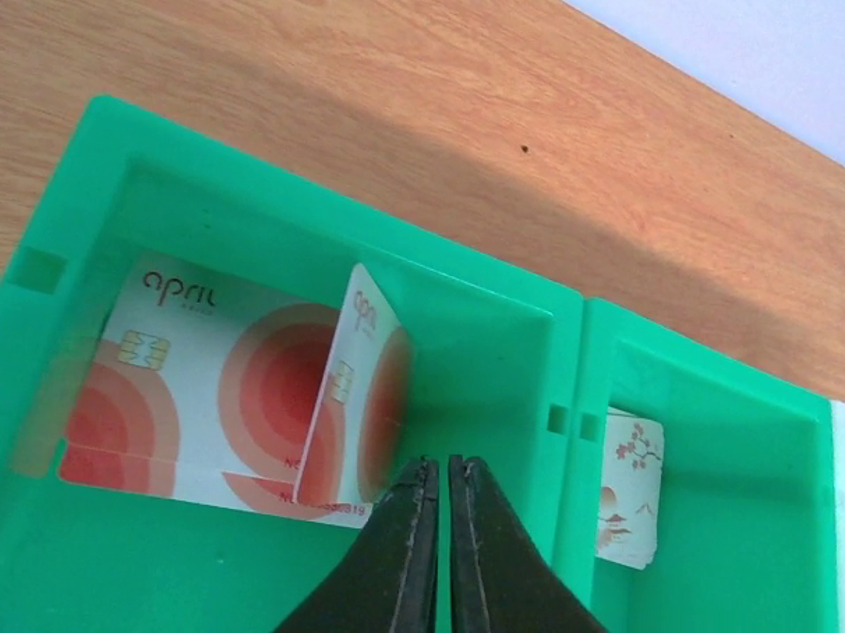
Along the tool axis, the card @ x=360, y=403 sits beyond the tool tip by 4.6 centimeters.
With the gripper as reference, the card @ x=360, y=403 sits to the left.
